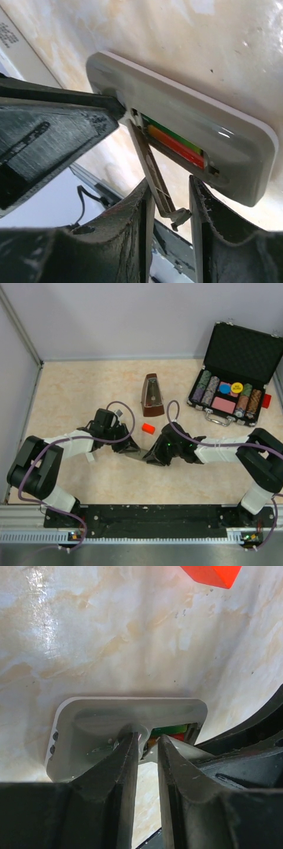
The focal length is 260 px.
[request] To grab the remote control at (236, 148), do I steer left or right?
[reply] right
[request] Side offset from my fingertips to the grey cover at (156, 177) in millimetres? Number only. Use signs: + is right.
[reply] -8
